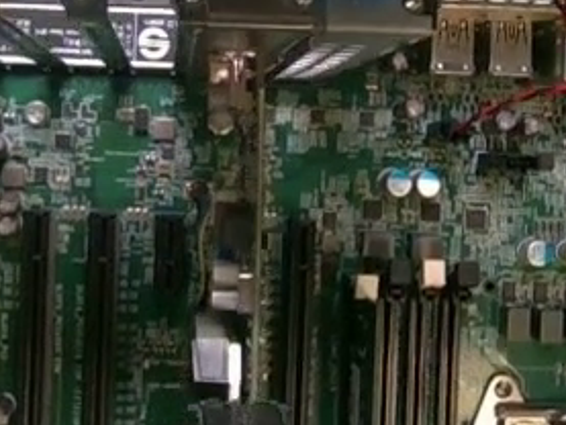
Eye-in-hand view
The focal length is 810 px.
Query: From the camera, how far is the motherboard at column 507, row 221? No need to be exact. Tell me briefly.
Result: Somewhere near 271 mm.
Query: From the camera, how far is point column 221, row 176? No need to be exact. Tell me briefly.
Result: Somewhere near 257 mm.
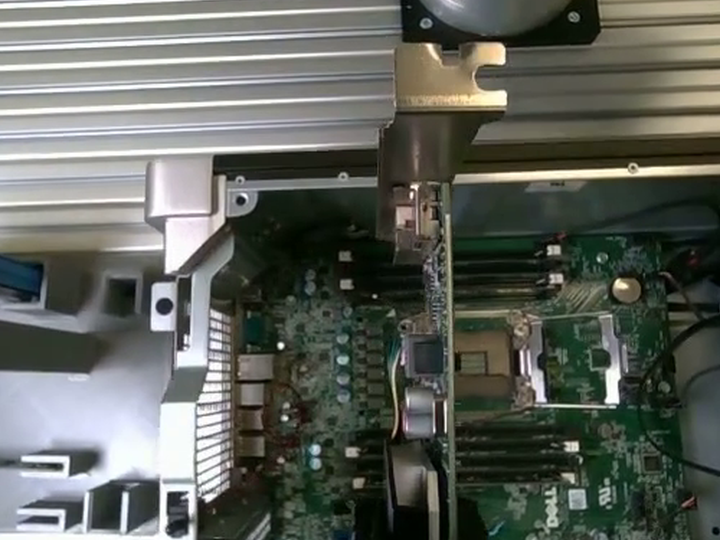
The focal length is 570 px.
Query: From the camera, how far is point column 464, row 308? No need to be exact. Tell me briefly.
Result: Somewhere near 409 mm.
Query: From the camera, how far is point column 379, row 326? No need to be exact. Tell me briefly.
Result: Somewhere near 404 mm.
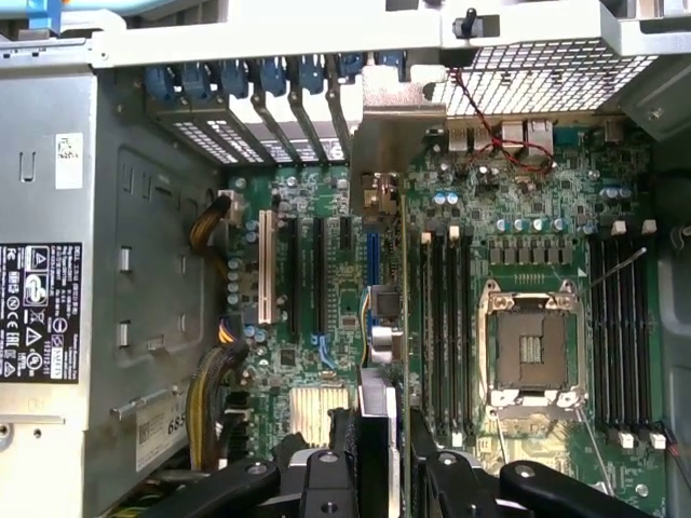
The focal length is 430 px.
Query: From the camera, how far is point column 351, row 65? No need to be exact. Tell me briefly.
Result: Somewhere near 215 mm.
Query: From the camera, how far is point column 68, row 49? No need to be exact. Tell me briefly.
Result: Somewhere near 197 mm.
